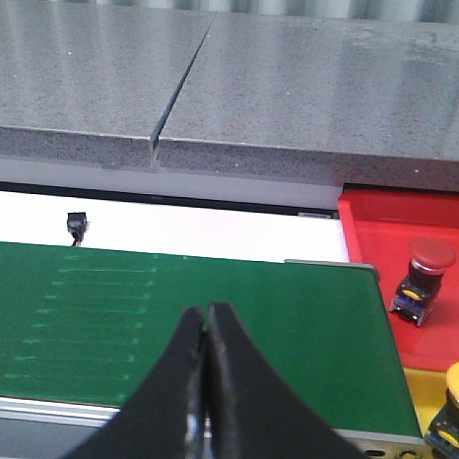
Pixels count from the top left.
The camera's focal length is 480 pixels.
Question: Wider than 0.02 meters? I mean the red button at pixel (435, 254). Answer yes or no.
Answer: yes

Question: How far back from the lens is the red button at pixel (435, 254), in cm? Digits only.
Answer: 41.6

